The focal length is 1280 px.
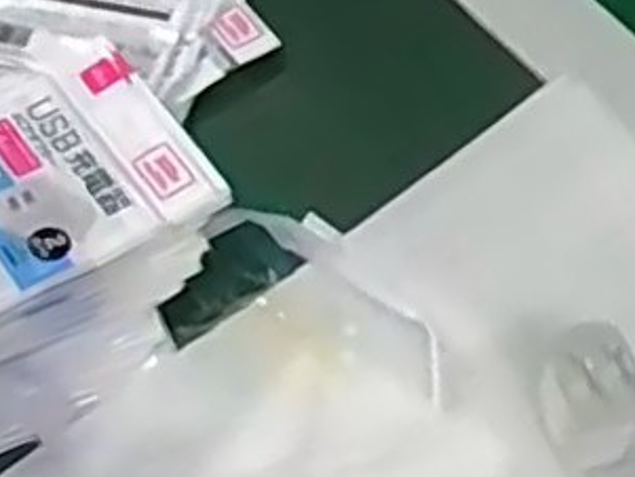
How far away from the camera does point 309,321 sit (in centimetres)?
53.6

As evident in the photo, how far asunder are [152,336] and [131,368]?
0.016 meters

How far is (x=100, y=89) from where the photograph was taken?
22.12 inches

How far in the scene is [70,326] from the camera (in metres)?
0.527

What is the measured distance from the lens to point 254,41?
0.608m

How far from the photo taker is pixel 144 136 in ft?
1.801

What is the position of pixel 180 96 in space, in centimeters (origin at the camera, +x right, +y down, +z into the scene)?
(-6.4, -6.6, 59.6)

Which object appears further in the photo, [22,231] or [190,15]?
[190,15]

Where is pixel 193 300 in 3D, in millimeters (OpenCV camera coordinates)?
(-54, 27, 554)

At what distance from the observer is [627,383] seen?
1.546ft

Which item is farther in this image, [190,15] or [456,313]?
[190,15]

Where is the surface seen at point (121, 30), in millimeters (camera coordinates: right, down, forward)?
(-91, -97, 600)

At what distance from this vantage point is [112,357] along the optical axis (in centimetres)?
53.4

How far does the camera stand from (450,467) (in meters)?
0.503

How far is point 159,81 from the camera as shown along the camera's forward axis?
1.959ft

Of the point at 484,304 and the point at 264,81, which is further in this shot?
the point at 264,81

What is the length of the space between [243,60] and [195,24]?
0.029 meters

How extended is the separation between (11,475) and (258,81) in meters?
0.223

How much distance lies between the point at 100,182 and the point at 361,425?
5.86 inches

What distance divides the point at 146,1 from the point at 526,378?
25.3cm

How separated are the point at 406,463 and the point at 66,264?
0.513 feet
